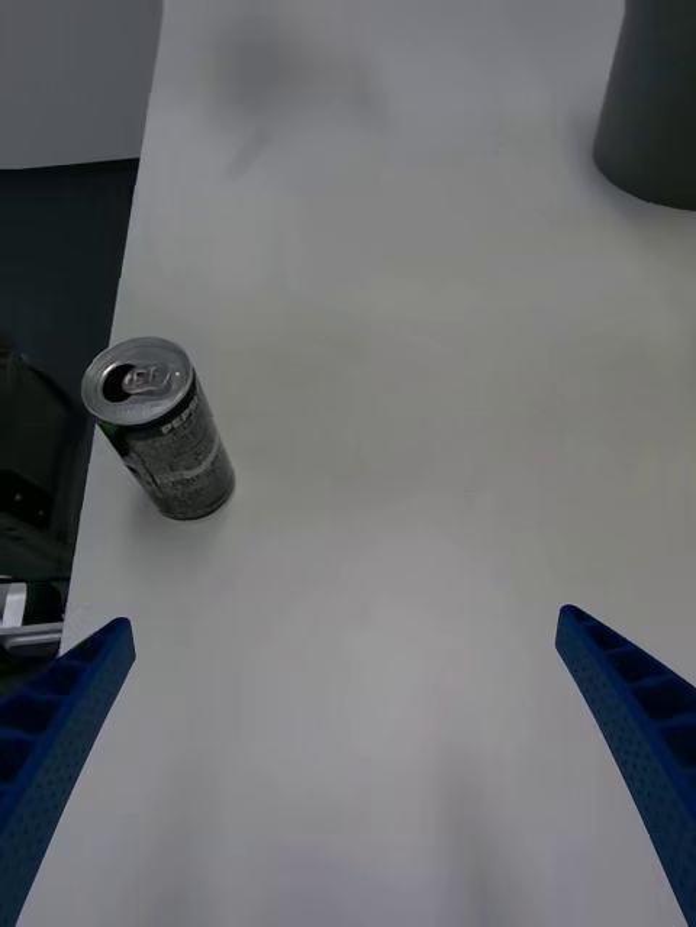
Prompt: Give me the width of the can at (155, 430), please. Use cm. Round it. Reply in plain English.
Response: To fit around the can at (155, 430), the fingers should spread 5 centimeters.

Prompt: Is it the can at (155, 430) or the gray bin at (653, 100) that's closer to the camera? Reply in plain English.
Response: Comparing the can at (155, 430) with the gray bin at (653, 100), the nearer to the camera is the can.

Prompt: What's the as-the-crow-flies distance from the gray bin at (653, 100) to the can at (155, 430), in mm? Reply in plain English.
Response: The straight-line distance between the gray bin at (653, 100) and the can at (155, 430) is 458 millimeters.

